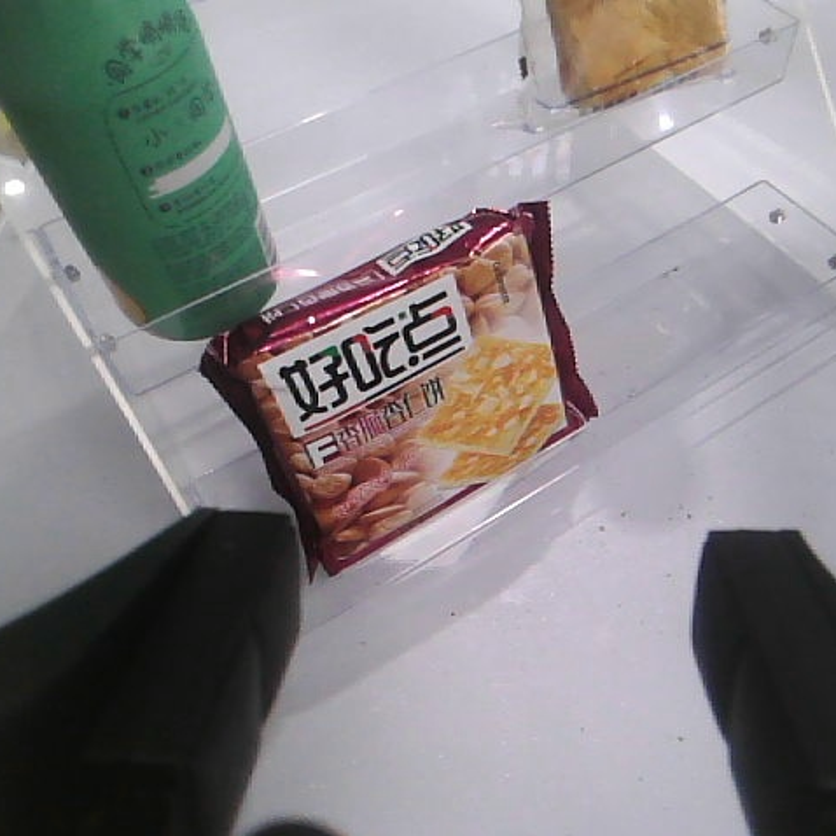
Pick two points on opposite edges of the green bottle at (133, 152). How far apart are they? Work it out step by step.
Actual span ≈ 6.2 cm
Opposite edges: (48, 183), (229, 118)
Span in the image = √((229 − 48)² + (183 − 118)²) = 192 px
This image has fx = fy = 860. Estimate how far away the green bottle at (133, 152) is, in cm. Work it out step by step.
Depth = focal length × actual span ÷ span in the image = 860 × 6.2 ÷ 192 = 27.8 cm
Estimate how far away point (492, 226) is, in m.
0.34
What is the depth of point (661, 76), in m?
0.40
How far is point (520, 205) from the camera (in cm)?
34.8
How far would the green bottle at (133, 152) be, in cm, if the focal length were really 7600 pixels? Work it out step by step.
Depth = focal length × actual span ÷ span in the image = 7600 × 6.2 ÷ 192 = 245.4 cm
